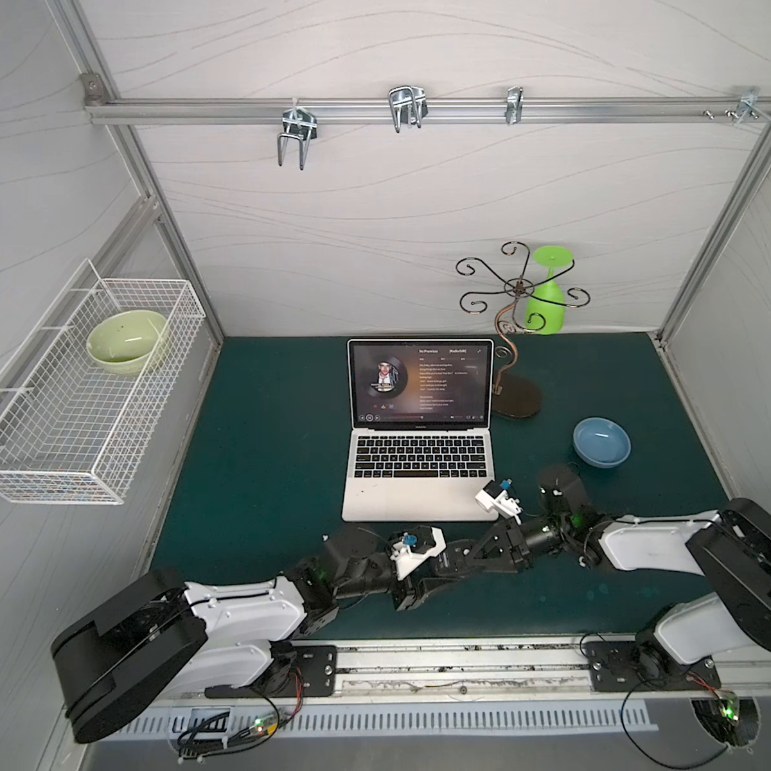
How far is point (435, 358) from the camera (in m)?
0.985
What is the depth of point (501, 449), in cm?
103.4
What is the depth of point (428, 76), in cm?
81.0
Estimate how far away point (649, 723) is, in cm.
71.2
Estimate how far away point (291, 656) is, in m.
0.667
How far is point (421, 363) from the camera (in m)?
0.989
